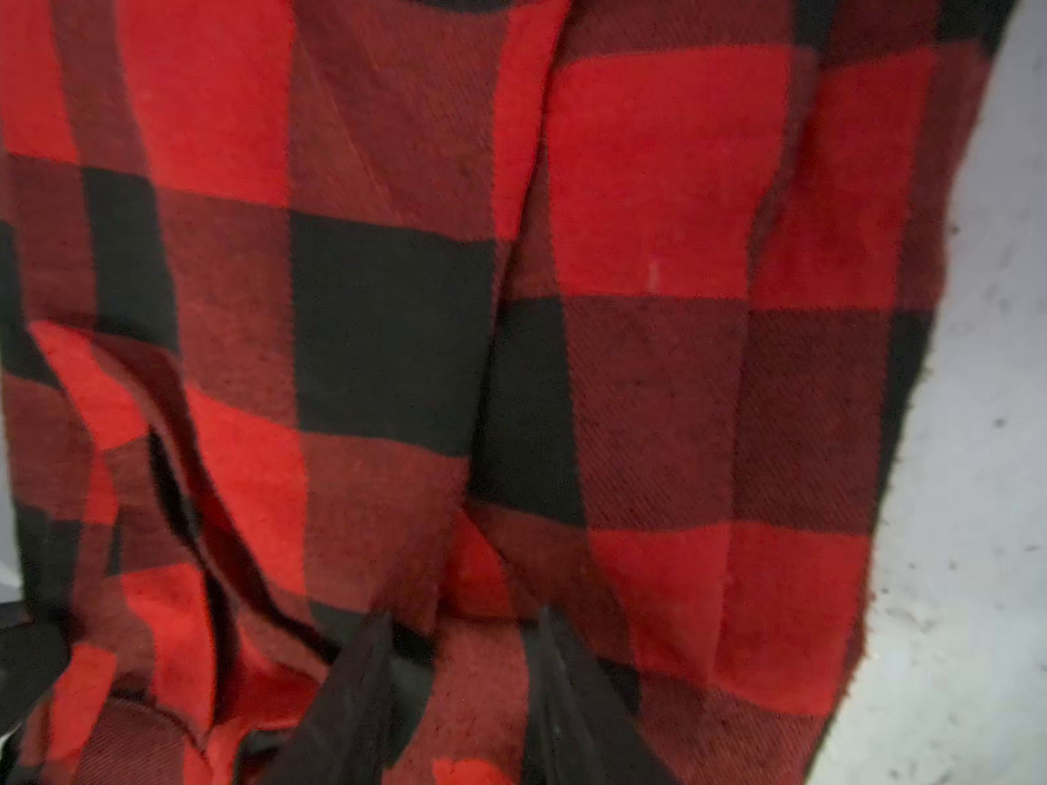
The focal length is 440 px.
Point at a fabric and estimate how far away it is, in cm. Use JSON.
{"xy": [464, 296], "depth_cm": 7.9}
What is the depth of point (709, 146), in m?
0.073
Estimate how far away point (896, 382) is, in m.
0.079
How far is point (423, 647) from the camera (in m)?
0.095
